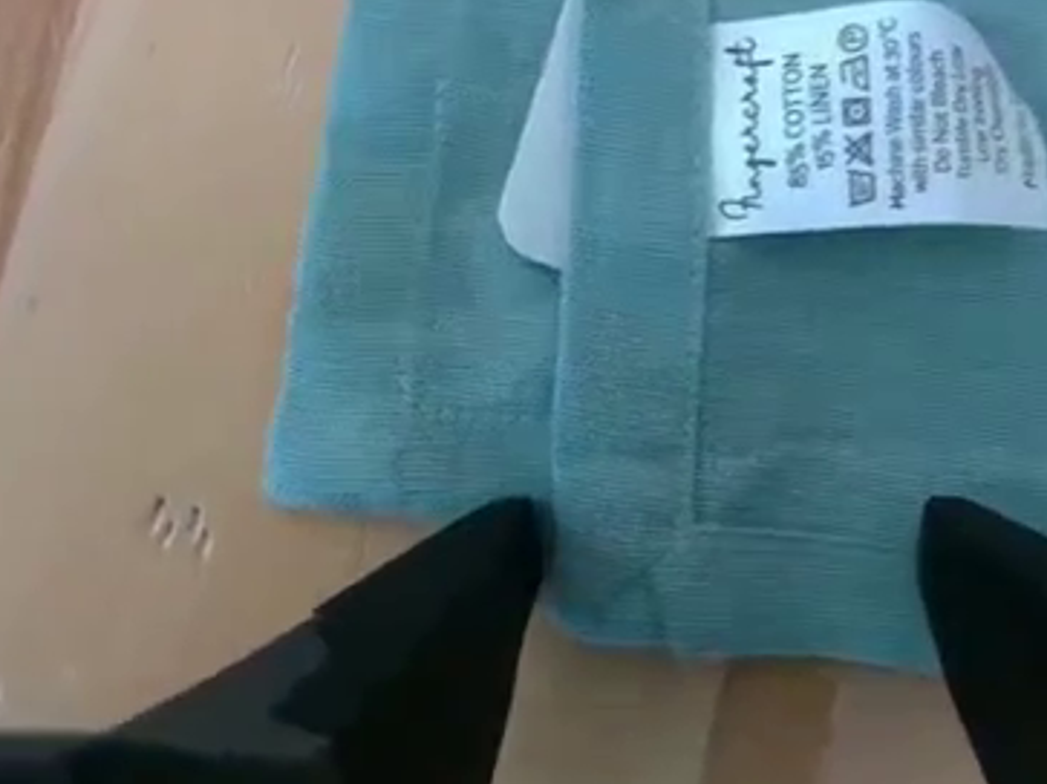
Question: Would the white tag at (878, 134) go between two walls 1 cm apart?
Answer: No.

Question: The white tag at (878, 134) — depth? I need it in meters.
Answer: 0.109

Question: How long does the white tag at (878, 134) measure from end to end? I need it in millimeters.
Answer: 39

